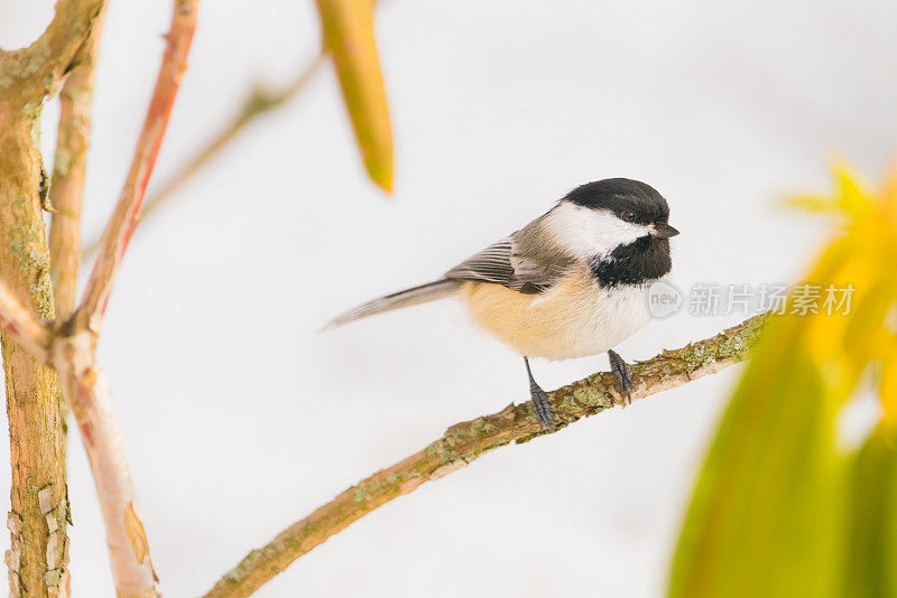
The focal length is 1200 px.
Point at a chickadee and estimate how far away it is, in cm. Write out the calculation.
Pixel: (563, 279)
Opposite edges: (327, 326), (677, 232)
Span in pixels = √((677 − 327)² + (326 − 232)²) = 362 px
Real span ≈ 12.0 cm
Depth = focal length × real span / span in pixels = 1200 × 12.0 / 362 = 39.8 cm
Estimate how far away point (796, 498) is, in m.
0.221
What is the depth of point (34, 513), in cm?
31.1
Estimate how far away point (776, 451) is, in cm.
22.2
